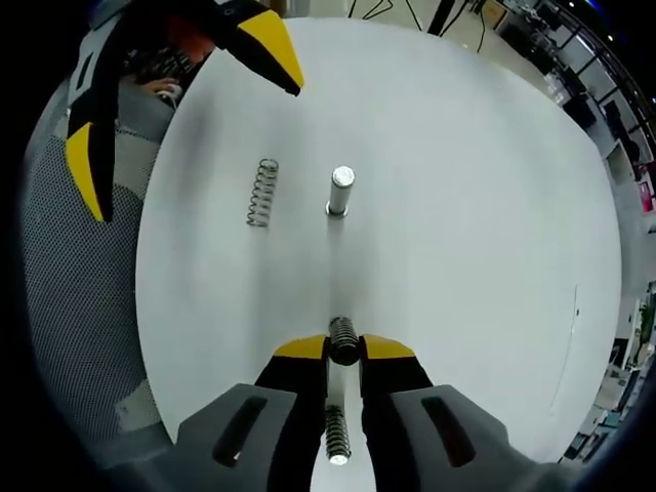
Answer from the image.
Distance of the surface at (x=283, y=193) relative to the surface at (x=200, y=392)? Answer: 19.2 centimeters
Distance of the surface at (x=340, y=213) relative to the surface at (x=338, y=121)? Answer: 9.2 centimeters
Distance of the surface at (x=261, y=308) relative to the surface at (x=424, y=310)? Answer: 12.4 centimeters
Is the camera more than 7 centimeters away from the surface at (x=340, y=213)? Write 1 for yes and 0 for no. Answer: 1
